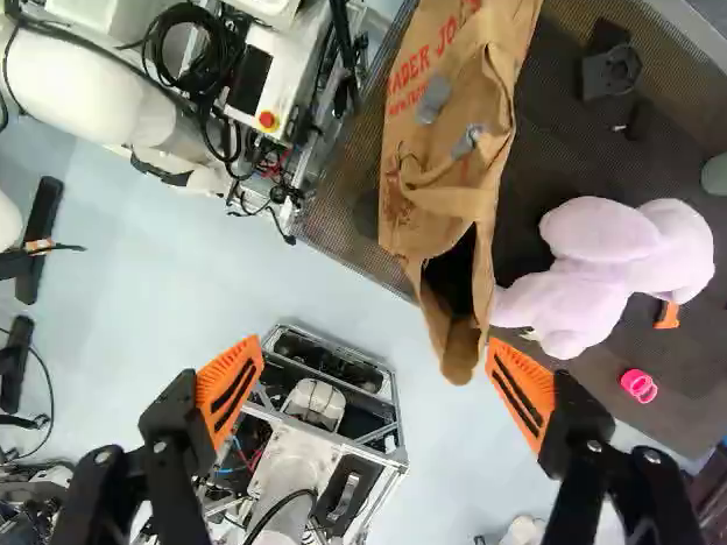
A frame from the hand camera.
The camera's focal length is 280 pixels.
Input: Depth estimate for the bag @ (439, 190), please. In inches, please.
Output: 9.2 inches
Input: i need the depth for pixel (613, 536)
In inches, please.
Output: 59.7 inches
Input: Depth-wise, which is further back, pixel (193, 66) or pixel (569, 111)?
Output: pixel (193, 66)
